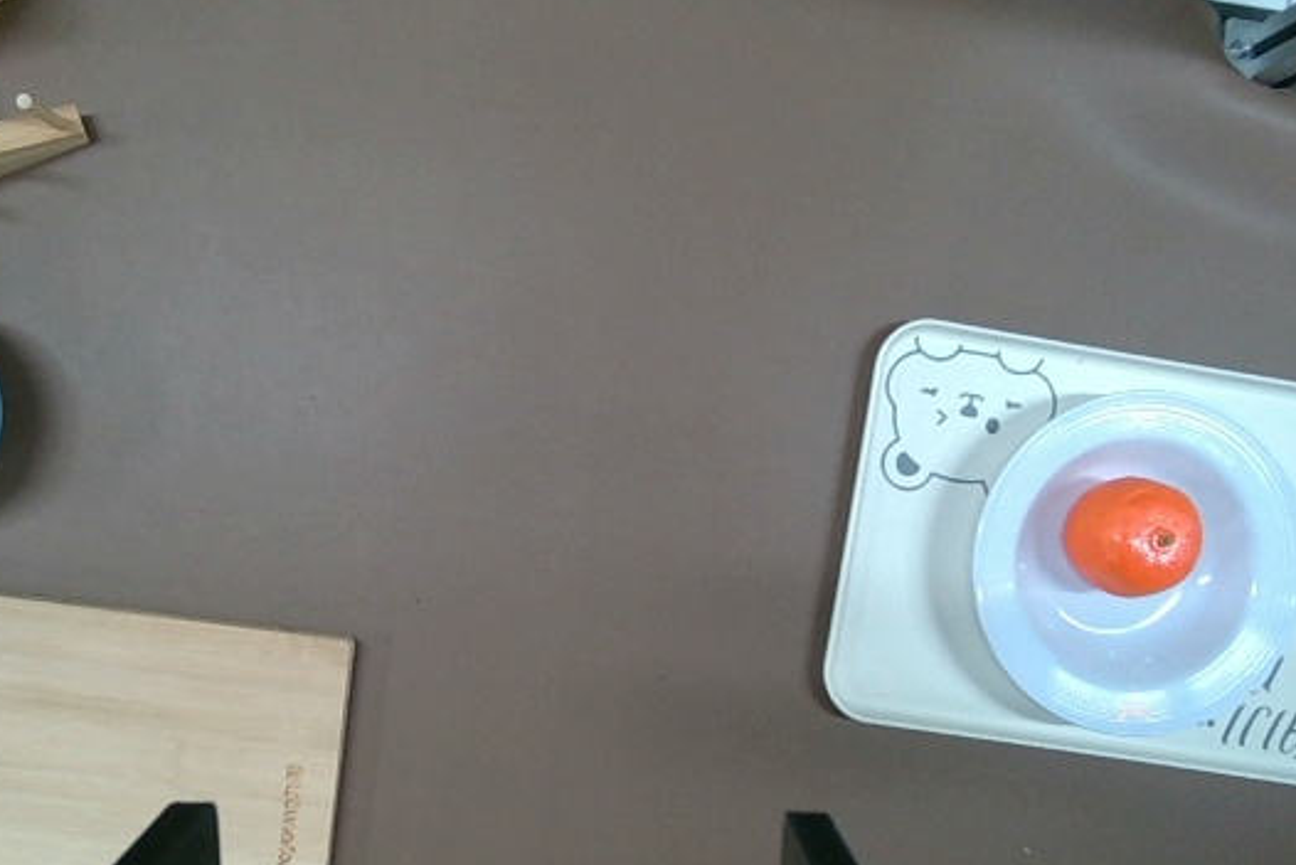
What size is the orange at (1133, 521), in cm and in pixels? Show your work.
Physical size ~ 7.4 cm
Edges: (1133, 479), (1133, 597)
Apparent size = 597 - 479 = 118 px
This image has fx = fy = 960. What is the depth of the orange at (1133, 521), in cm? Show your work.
Depth = focal length * physical size / apparent size = 960 * 7.4 / 118 = 60.2 cm
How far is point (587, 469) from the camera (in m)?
0.62
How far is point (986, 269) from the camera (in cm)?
63.0
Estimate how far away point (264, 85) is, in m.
0.61
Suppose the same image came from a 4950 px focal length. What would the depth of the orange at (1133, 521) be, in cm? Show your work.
Depth = focal length * physical size / apparent size = 4950 * 7.4 / 118 = 310.4 cm
